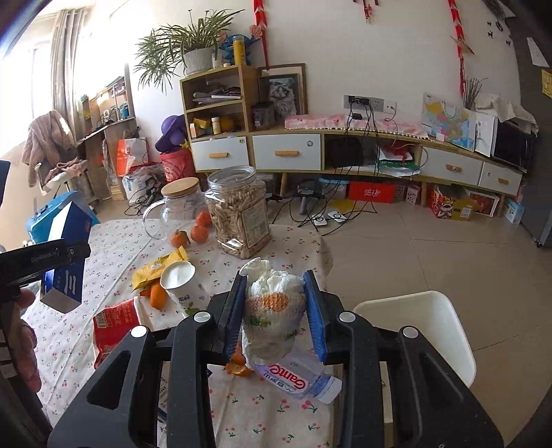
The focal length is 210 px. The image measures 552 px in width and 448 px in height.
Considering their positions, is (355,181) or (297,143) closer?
(297,143)

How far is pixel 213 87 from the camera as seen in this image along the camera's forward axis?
3.659 ft

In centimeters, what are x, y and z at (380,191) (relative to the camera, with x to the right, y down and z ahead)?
(59.9, -19.8, 111.5)

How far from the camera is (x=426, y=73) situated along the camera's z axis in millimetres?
810

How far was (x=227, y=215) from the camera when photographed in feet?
1.184

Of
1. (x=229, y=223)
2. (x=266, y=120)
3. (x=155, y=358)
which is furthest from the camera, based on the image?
(x=266, y=120)

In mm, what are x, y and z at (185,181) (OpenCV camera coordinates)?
(-193, -93, 417)

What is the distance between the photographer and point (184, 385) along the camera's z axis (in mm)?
42

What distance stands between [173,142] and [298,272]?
1302 mm

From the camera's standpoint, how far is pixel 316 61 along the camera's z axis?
3.228 feet

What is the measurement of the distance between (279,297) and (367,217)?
3.427 ft

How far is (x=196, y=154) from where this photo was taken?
46.62 inches

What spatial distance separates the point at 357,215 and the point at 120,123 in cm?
200.4

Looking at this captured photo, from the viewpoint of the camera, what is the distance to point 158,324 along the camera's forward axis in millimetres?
270

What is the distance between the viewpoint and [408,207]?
3.563 ft

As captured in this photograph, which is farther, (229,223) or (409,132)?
(409,132)

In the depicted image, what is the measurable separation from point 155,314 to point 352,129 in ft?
3.565

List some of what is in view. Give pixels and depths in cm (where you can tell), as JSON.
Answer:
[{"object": "yellow packet", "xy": [158, 267]}, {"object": "wooden lid", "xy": [180, 186], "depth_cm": 39.6}, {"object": "crumpled white wrapper", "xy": [274, 309], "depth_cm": 9.5}, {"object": "red snack packet", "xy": [114, 327], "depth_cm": 20.8}, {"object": "white paper cup", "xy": [179, 279], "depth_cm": 24.9}, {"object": "white chair", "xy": [441, 327], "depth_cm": 29.2}]
